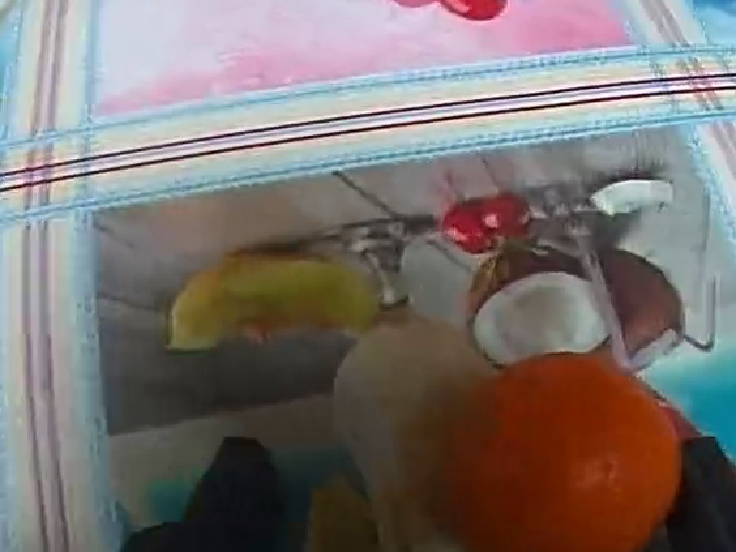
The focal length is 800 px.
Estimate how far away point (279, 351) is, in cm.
13.4
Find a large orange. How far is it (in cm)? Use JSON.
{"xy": [557, 475], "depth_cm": 10.1}
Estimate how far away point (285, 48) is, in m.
0.168
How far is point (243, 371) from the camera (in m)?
0.131
